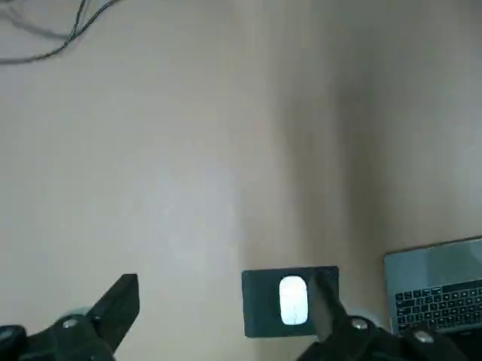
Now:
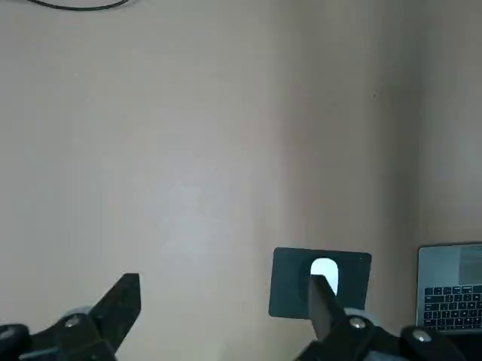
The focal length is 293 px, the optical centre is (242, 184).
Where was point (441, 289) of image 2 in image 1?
[411, 293]
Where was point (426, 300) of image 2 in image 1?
[398, 305]
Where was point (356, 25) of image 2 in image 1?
[292, 45]
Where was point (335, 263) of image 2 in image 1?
[303, 280]
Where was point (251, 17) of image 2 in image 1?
[188, 50]
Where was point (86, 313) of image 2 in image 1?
on the gripper
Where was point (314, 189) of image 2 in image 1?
[273, 210]
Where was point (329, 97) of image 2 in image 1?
[275, 118]
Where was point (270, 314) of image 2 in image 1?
[246, 335]
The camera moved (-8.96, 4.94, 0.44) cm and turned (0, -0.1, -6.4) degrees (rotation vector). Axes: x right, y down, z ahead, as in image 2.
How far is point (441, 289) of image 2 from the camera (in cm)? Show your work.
Match in image 1: (411, 293)
Lens distortion: small
Corrected for the turn = (411, 293) rotated by (0, 0.1, 6.4) degrees = (398, 311)
Shift in x = 398 - 441 = -43 px
Pixels from centre = 398 - 242 = 156 px
Depth = (focal length * move right - pixels from centre * move ahead) / shift = (293 * (-8.96) - 156 * 0.44) / (-43) = (-2625.28 - 68.64) / (-43) = -2693.92 / (-43) = 62.6 cm
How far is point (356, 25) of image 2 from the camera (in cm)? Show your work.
Match in image 1: (292, 45)
Lens distortion: small
Corrected for the turn = (292, 45) rotated by (0, 0.1, 6.4) degrees = (308, 51)
Shift in x = 308 - 356 = -48 px
Pixels from centre = 308 - 242 = 66 px
Depth = (focal length * move right - pixels from centre * move ahead) / shift = (293 * (-8.96) - 66 * 0.44) / (-48) = (-2625.28 - 29.04) / (-48) = -2654.32 / (-48) = 55.3 cm
